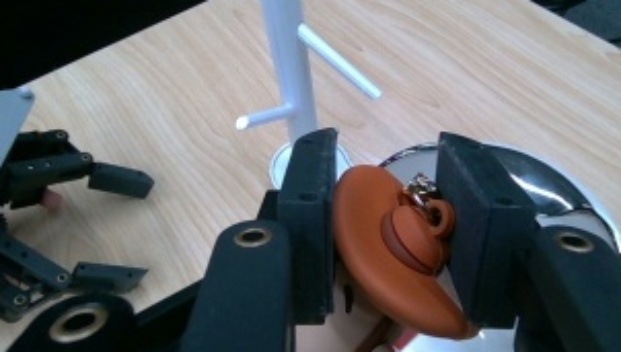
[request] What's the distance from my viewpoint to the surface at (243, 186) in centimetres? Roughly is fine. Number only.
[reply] 34
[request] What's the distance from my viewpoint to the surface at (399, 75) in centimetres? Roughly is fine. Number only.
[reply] 39
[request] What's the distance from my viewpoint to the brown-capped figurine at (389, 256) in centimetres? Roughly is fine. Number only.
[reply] 8
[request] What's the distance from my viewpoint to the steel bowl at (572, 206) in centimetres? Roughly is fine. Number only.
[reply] 17
